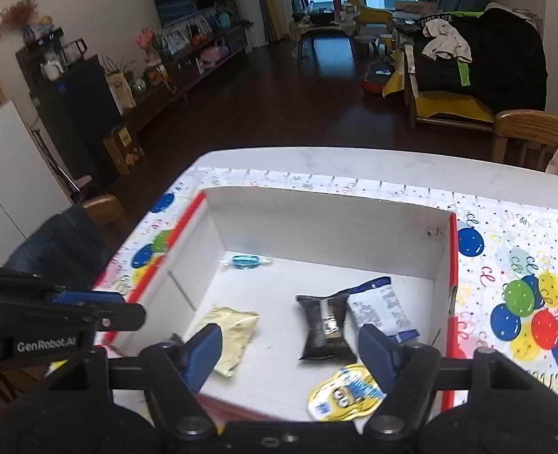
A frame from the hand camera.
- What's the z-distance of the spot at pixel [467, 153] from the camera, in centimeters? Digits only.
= 165
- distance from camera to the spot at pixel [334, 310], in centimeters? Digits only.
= 32
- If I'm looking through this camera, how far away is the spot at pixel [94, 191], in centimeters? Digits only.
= 210
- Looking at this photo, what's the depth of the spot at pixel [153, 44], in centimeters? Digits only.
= 273
